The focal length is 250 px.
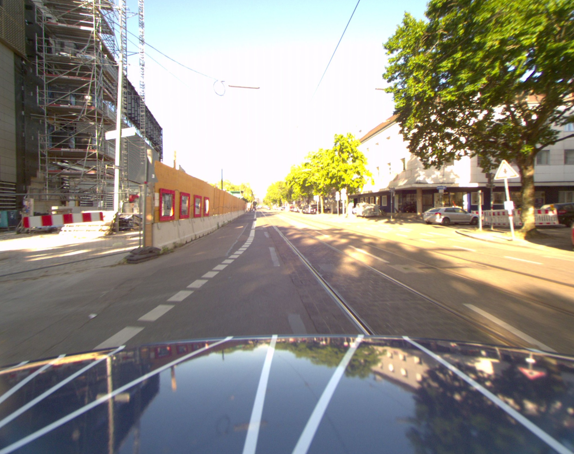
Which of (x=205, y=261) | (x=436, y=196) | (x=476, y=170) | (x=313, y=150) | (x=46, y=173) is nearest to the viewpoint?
(x=205, y=261)

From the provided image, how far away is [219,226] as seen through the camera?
1861 centimetres

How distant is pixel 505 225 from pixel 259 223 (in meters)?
18.0

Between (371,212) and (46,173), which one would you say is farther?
(371,212)

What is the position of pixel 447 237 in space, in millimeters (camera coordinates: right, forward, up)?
(8635, 14285, -502)

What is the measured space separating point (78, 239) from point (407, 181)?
1132 inches

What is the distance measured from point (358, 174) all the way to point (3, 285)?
111ft

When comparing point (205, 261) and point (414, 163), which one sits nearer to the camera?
point (205, 261)

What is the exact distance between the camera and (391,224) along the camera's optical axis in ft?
75.0

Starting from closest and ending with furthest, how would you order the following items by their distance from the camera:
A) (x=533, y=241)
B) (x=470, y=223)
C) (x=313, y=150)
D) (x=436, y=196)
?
(x=533, y=241) < (x=470, y=223) < (x=436, y=196) < (x=313, y=150)

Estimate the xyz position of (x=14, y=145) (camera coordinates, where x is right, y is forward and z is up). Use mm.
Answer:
(-16499, 14266, 4913)

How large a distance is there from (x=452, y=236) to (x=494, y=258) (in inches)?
243

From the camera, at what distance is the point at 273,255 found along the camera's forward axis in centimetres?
899

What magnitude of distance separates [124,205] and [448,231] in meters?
21.7

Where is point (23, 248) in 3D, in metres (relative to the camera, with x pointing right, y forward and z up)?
(-10.72, 9.93, -0.86)

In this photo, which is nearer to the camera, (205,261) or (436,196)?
(205,261)

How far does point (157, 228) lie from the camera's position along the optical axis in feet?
26.6

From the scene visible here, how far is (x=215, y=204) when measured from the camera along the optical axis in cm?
1791

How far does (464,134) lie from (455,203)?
19820mm

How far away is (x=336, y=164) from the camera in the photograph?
31.3 metres

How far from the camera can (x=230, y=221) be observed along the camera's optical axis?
80.0ft

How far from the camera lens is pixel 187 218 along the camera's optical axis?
1118 centimetres

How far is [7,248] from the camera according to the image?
970 centimetres
